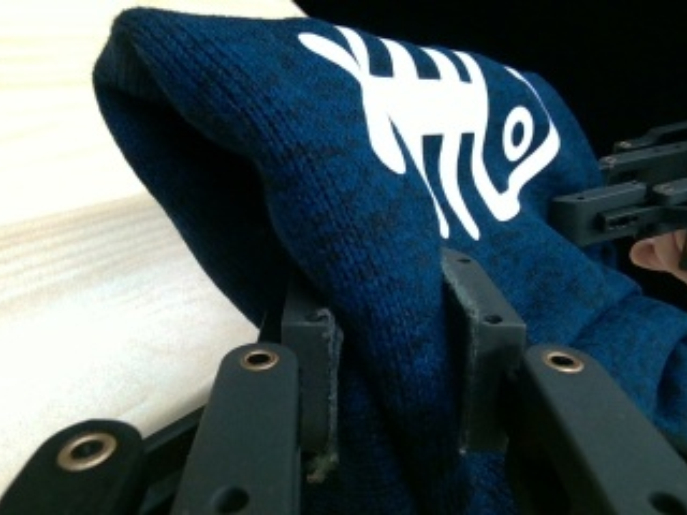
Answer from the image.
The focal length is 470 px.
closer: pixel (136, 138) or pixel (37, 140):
pixel (136, 138)
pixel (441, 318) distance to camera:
8.5 cm
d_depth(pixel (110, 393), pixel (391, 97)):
6.0 cm
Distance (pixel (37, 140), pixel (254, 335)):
14.1 cm
